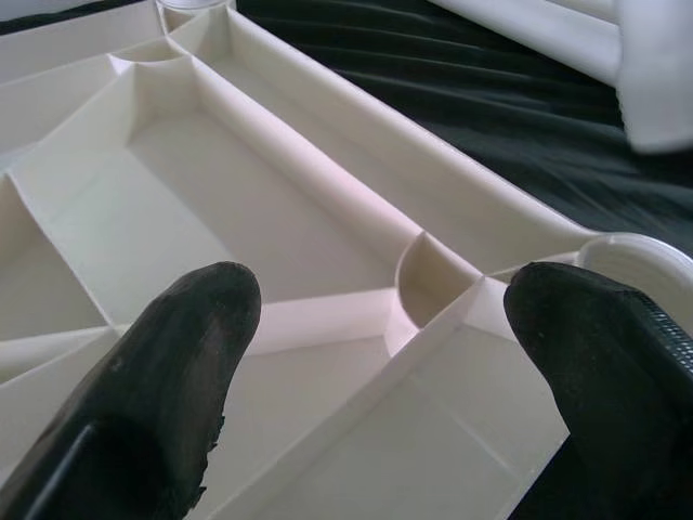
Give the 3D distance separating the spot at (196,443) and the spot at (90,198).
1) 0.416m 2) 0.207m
2
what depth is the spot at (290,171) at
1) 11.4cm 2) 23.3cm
2
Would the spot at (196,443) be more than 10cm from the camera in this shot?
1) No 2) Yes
1
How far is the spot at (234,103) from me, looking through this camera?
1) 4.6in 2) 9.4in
2
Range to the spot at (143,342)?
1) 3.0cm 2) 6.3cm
2
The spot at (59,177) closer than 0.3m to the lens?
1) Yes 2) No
1
